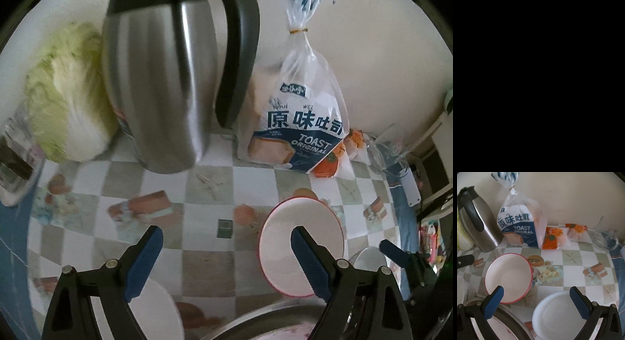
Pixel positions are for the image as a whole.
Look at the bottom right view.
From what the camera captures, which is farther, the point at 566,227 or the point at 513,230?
the point at 566,227

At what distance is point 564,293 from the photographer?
5.30 inches

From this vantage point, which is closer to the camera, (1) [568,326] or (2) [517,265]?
(1) [568,326]

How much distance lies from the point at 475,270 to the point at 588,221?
526mm

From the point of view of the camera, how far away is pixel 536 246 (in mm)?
252

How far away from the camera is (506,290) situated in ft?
0.605

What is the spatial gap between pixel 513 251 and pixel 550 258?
0.127 m

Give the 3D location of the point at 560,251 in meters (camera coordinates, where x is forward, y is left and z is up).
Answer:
(0.254, -0.062, 0.017)

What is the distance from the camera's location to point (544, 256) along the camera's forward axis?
0.798 ft

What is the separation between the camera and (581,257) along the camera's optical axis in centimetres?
23.6

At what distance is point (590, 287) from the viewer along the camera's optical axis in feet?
0.591

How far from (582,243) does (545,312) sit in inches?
10.34

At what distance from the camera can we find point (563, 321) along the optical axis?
0.419ft

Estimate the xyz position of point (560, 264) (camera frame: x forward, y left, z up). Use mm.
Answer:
(225, -57, -25)

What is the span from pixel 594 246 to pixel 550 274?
21.4 centimetres

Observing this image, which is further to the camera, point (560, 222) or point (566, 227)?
point (560, 222)

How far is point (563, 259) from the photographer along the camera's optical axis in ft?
0.771
